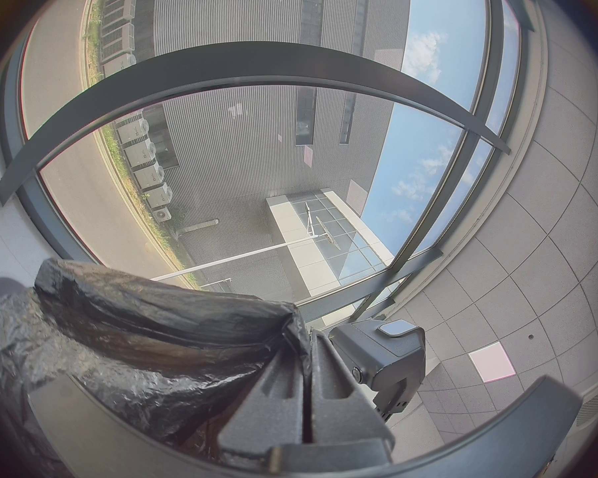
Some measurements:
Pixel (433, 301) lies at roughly 2.064 meters from the camera.
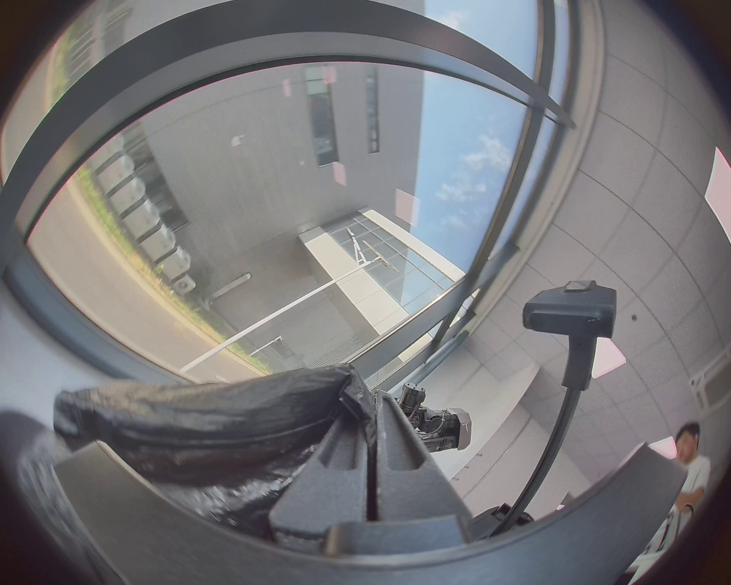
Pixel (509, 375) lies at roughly 2.927 meters from the camera.
